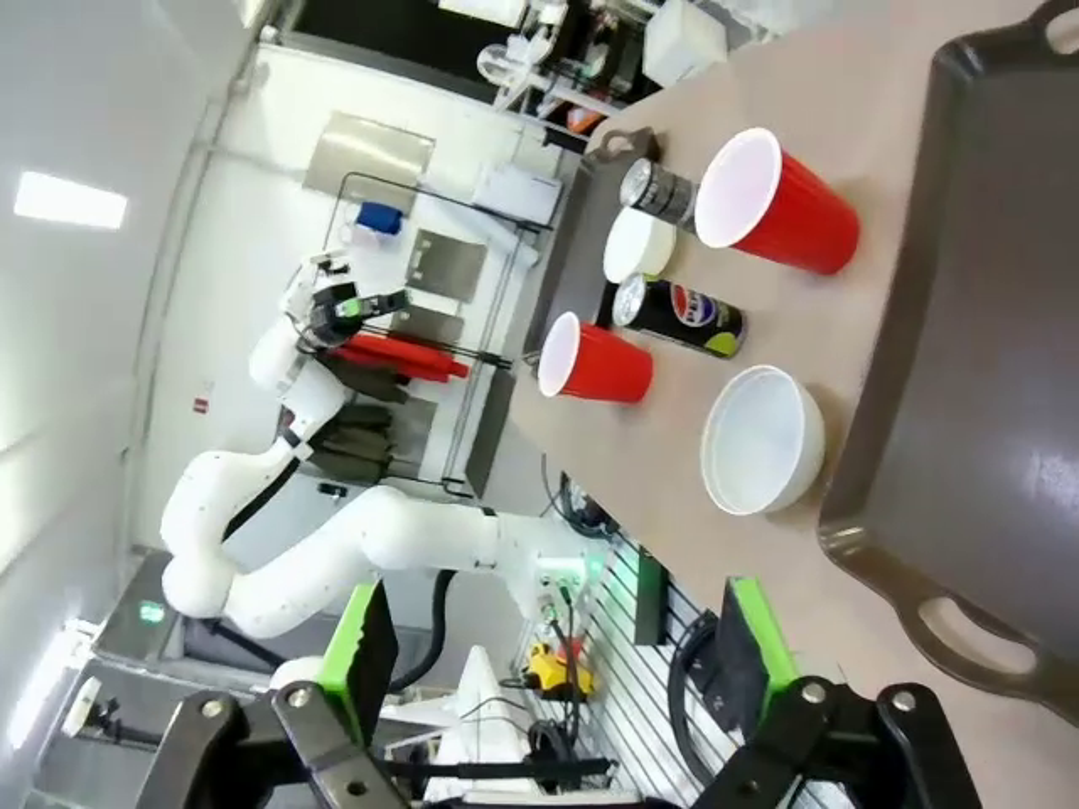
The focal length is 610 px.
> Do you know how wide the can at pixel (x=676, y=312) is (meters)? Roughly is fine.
Probably around 0.05 m.
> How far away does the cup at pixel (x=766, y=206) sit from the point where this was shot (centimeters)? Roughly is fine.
About 38 cm from the camera.
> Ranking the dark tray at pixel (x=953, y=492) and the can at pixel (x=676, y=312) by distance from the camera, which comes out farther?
the can
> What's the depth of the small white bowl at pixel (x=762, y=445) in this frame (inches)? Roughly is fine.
19 in.
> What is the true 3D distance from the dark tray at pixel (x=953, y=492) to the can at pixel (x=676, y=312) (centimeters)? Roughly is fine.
It's about 28 cm.
